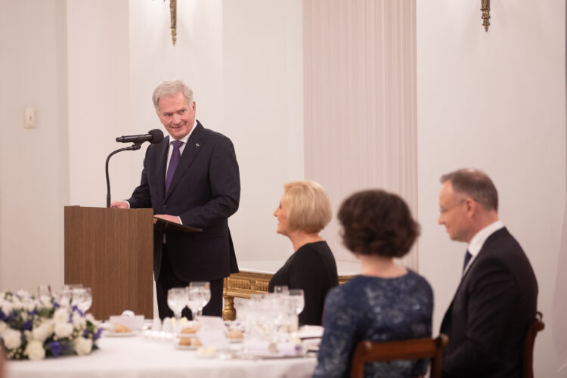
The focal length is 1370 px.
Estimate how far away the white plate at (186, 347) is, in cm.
491.1
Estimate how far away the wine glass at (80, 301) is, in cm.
529.7
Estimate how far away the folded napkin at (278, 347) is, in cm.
466.2
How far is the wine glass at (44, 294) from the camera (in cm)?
526.0
